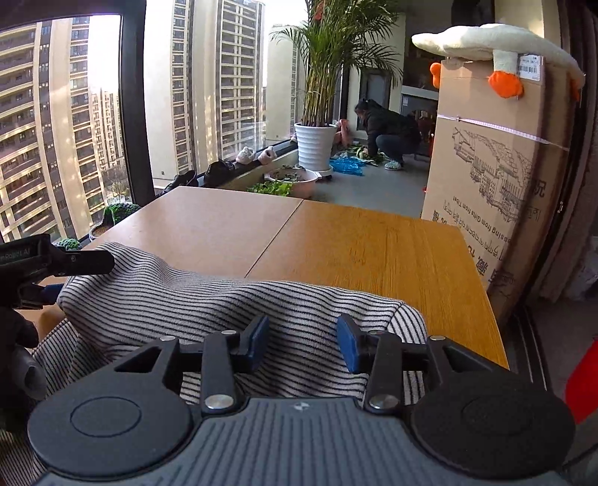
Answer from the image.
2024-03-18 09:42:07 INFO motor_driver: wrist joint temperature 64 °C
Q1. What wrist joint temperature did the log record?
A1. 64 °C

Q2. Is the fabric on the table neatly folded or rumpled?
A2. Rumpled.

Q3. Work out which of point (115, 234) and the point at (497, 168) is closer to the camera.
A3. point (115, 234)

Q4. Check which of point (464, 52) and point (413, 79) is farther from the camera.
A4. point (413, 79)

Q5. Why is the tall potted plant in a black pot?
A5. It isn't; the pot is white.

Q6. Which is farther away in this picture, the pink basin at (297, 185) or the wooden table at (392, 247)?
A6. the pink basin

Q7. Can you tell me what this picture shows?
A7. A gripper is over striped fabric on a wooden table, with a person crouching near a potted plant, a tall carton and apartment towers outside the windows.

Q8. Estimate depth: the striped garment at (232, 299). Use m.
A8. 0.151 meters

